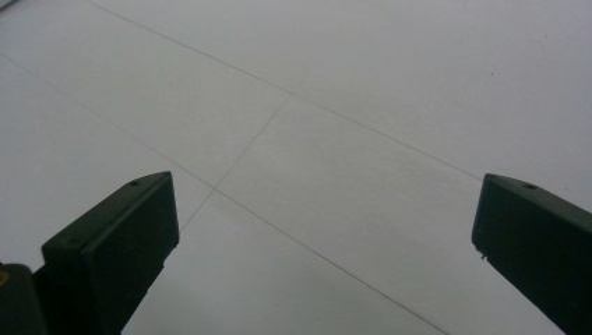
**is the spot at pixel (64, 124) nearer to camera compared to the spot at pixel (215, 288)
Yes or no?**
No

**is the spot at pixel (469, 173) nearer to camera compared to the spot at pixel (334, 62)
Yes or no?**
Yes

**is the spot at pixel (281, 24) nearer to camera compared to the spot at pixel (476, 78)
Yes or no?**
No

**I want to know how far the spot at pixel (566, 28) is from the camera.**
About 0.240 m

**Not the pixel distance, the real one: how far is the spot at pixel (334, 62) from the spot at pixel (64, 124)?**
About 0.219 m

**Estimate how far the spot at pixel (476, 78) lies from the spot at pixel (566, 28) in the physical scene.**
About 0.092 m

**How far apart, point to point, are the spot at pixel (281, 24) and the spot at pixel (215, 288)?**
About 0.222 m

